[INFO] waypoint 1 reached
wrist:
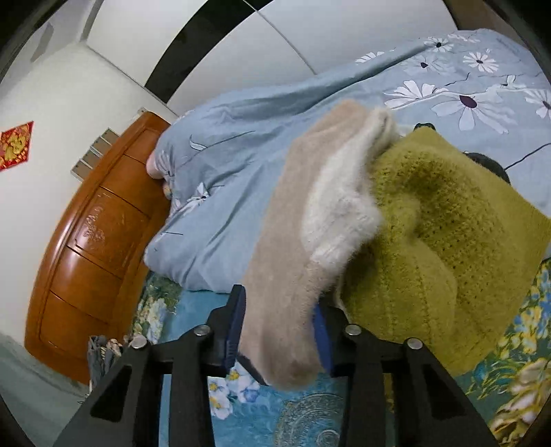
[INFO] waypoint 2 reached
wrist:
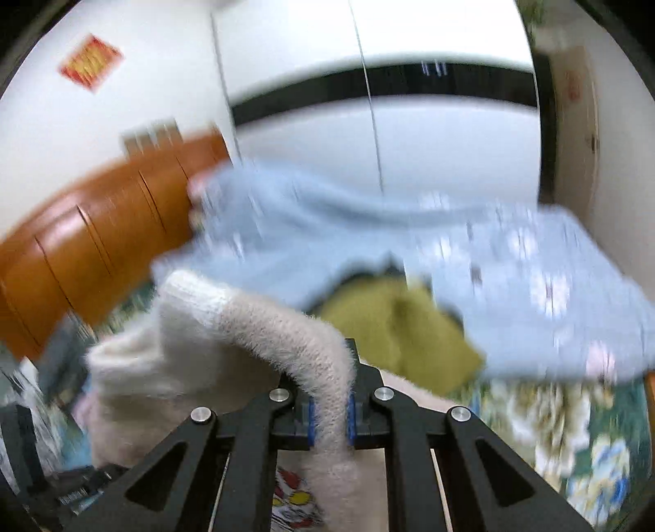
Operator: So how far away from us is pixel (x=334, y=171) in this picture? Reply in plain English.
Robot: From where the picture was taken, pixel (x=334, y=171) is about 57.0 inches away.
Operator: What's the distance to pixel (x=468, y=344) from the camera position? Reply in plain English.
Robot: Measured from the camera, pixel (x=468, y=344) is 17.0 inches away.
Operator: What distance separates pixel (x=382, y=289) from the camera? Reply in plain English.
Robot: The scene depth at pixel (x=382, y=289) is 18.2 inches.
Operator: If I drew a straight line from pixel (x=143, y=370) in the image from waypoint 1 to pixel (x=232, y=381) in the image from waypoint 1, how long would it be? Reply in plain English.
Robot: The vector from pixel (x=143, y=370) in the image from waypoint 1 to pixel (x=232, y=381) in the image from waypoint 1 has a length of 15.6 inches.
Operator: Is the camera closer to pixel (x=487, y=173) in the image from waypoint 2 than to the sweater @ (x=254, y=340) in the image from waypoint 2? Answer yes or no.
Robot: no
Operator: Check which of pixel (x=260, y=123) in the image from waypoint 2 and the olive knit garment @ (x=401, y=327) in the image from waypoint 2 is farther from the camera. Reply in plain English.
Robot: In terms of distance to the camera, between pixel (x=260, y=123) in the image from waypoint 2 and the olive knit garment @ (x=401, y=327) in the image from waypoint 2 the larger belongs to pixel (x=260, y=123) in the image from waypoint 2.
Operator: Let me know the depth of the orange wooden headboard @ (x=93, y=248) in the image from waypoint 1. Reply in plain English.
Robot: The picture puts the orange wooden headboard @ (x=93, y=248) in the image from waypoint 1 at a depth of 30.6 inches.
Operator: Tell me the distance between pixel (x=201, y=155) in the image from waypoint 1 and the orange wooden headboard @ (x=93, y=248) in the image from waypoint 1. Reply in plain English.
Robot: The real-world distance between pixel (x=201, y=155) in the image from waypoint 1 and the orange wooden headboard @ (x=93, y=248) in the image from waypoint 1 is approximately 29.7 inches.
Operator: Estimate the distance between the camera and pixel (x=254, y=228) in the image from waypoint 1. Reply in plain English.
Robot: Pixel (x=254, y=228) in the image from waypoint 1 appears at a camera distance of 18.1 inches.
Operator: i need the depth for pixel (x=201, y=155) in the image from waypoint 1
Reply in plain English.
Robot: Pixel (x=201, y=155) in the image from waypoint 1 is at a depth of 26.0 inches.
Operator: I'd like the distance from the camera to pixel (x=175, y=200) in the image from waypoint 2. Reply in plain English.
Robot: The depth of pixel (x=175, y=200) in the image from waypoint 2 is 44.5 inches.
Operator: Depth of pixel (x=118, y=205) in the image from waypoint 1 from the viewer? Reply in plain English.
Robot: The distance from the camera to pixel (x=118, y=205) in the image from waypoint 1 is 35.4 inches.
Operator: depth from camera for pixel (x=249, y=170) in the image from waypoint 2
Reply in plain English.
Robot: From where the picture was taken, pixel (x=249, y=170) in the image from waypoint 2 is about 43.7 inches away.
